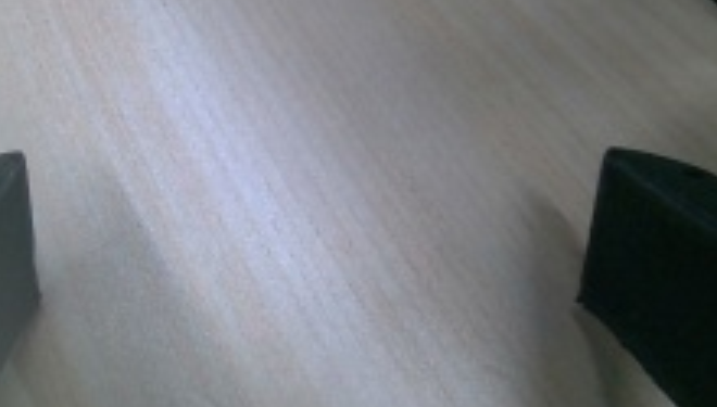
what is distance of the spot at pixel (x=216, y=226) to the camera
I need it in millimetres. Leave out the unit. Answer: 106
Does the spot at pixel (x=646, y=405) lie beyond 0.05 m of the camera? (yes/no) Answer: yes
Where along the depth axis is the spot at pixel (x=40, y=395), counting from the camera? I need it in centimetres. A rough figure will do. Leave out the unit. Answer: 9
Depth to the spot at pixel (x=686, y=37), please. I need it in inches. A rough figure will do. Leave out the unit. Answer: 5
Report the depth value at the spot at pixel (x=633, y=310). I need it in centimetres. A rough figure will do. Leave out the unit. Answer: 9
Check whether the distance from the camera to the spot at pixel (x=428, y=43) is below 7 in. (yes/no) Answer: yes
